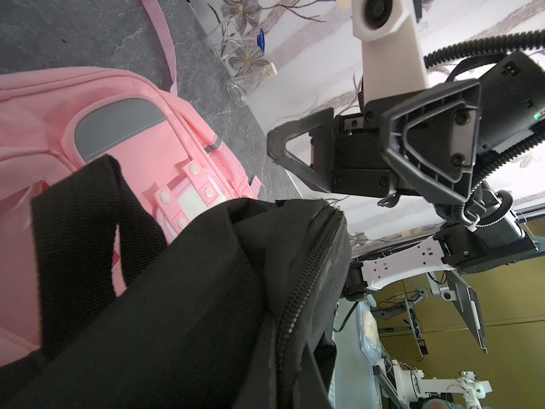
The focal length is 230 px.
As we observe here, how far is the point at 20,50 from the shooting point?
226 millimetres

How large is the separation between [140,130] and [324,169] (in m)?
0.19

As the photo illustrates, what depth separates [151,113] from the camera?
25.9 centimetres

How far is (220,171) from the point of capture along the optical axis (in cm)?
35.2

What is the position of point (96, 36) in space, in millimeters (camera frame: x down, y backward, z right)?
(-196, -297, -218)

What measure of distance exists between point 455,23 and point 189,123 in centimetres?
62.6

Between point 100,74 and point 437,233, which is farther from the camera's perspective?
point 437,233

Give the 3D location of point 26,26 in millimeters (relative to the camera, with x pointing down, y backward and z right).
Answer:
(-162, -236, -237)

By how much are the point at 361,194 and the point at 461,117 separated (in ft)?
0.26

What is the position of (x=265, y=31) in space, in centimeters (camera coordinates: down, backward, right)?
(-41.5, -58.2, -1.5)

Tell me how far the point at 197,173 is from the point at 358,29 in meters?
0.22

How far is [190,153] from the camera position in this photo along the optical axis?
0.966ft

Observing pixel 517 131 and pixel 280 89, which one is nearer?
pixel 517 131

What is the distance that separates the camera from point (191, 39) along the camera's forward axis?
486mm

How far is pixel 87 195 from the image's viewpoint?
0.10m

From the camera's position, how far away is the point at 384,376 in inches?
34.94

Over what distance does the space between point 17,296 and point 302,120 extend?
0.676ft

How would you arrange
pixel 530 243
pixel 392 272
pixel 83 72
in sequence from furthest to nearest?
pixel 392 272, pixel 530 243, pixel 83 72

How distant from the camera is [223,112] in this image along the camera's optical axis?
1.672ft

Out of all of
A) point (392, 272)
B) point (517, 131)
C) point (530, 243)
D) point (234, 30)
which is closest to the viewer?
point (517, 131)

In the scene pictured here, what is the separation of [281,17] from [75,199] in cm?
63.9

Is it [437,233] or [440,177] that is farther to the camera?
[437,233]

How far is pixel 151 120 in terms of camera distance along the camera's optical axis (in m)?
0.26
